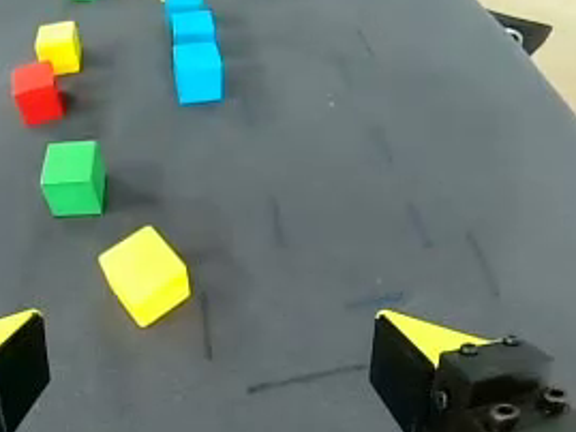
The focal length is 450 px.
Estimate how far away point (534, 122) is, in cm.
30.3
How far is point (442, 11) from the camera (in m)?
0.412
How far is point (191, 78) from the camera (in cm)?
30.0
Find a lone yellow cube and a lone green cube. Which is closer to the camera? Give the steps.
Lone yellow cube: pixel (144, 276), depth ≈ 19.1 cm
Lone green cube: pixel (73, 176), depth ≈ 23.0 cm
Compare the depths: 19.1 < 23.0
Closer: lone yellow cube
